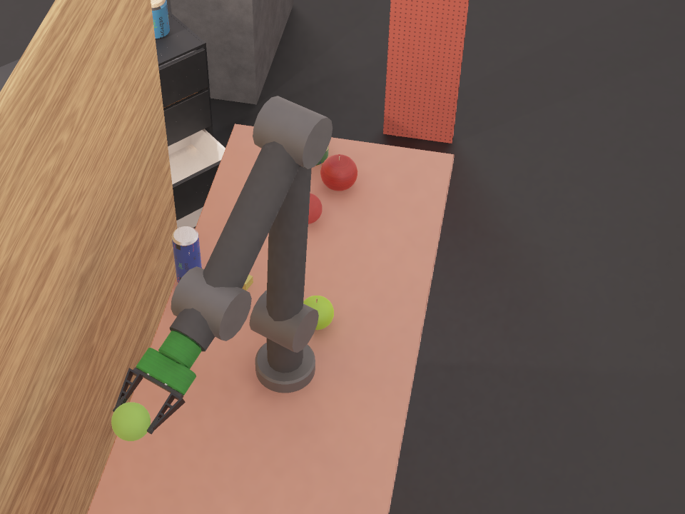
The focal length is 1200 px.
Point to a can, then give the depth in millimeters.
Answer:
(185, 250), 2376 millimeters

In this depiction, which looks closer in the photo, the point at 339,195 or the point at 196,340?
the point at 196,340

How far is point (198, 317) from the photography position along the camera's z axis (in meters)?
1.877

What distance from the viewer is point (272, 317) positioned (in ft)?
7.131

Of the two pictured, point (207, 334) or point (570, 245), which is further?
point (570, 245)

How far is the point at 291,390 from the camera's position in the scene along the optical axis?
227.9 centimetres

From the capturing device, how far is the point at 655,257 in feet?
12.519

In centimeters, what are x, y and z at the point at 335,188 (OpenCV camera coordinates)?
(-1.5, -14.9, 263.4)

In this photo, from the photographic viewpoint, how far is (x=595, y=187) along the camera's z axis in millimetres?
4029

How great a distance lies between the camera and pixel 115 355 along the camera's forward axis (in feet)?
9.029

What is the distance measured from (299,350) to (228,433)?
0.668ft

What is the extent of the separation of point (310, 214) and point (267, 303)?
0.428 metres

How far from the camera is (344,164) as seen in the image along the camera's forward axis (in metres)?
2.617

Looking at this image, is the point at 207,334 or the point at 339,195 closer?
the point at 207,334

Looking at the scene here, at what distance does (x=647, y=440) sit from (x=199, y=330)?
73.19 inches

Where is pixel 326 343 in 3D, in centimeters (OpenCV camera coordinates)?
(-3.2, 17.0, 237.2)

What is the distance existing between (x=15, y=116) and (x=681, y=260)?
2450mm

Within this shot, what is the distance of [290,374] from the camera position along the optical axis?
227.4cm
